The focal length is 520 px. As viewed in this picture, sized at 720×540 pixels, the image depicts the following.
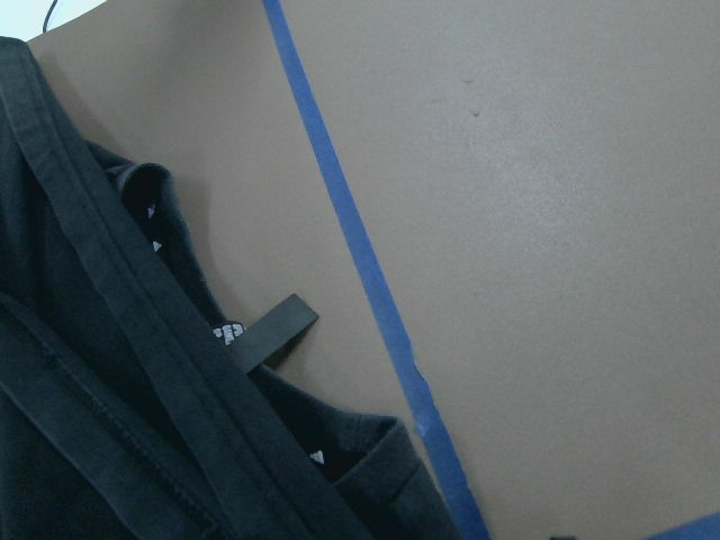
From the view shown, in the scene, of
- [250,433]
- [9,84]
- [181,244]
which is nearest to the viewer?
[250,433]

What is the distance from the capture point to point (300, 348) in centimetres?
22.1

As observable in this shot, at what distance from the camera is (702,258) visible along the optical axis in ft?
0.64

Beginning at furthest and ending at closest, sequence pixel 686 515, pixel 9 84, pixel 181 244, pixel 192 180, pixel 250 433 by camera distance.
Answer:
pixel 9 84 → pixel 192 180 → pixel 181 244 → pixel 250 433 → pixel 686 515

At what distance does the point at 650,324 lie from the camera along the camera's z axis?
0.625ft

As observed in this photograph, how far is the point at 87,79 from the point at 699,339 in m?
0.36

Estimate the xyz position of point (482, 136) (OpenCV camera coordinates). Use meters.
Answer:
(0.056, -0.061, 0.243)

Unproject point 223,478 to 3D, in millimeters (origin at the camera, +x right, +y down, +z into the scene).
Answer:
(-51, 78, 192)

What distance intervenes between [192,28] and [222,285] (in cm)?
18.4

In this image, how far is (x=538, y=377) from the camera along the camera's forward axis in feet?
0.63

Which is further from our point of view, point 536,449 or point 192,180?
point 192,180

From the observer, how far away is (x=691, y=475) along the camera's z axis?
16.7 cm

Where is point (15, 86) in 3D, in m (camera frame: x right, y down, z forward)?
(-0.211, -0.111, 0.315)

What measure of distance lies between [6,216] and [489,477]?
0.28m

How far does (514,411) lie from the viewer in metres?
0.19

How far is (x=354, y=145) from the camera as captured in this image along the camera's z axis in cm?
25.8

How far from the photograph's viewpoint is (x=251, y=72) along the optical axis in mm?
298

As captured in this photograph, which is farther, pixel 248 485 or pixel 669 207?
pixel 669 207

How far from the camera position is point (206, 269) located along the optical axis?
0.25m

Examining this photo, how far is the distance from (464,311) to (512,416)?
0.146ft

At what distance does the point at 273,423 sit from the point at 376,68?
7.39 inches
